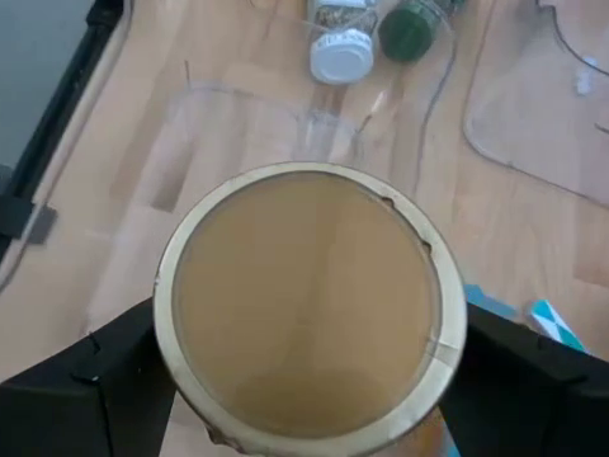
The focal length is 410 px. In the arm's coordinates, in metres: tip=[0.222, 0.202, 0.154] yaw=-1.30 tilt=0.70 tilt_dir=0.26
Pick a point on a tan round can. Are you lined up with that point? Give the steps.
Tan round can: at (308, 298)
Going straight down, the gripper lands at: (296, 300)
Gap right in the picture ≈ -0.001 m
Gap up in the picture ≈ -0.004 m
Picture right, in the arm's axes = (cos(yaw), sin(yaw)) = (cos(-1.30), sin(-1.30)) = (0.267, -0.964)
Picture up, in the arm's axes = (-sin(yaw), cos(yaw)) = (0.964, 0.267)
Move = gap right × picture right + gap up × picture up = -0.001 × (0.267, -0.964) + (-0.004) × (0.964, 0.267) = (-0.004, 0.000) m
New position = tip + move = (0.222, 0.202) + (-0.004, 0.000) = (0.218, 0.202) m
Distance to move = √((-0.004)² + 0.000²) = 0.004 m
Lined up (within 0.02 m)? 0.004 < 0.02, so yes
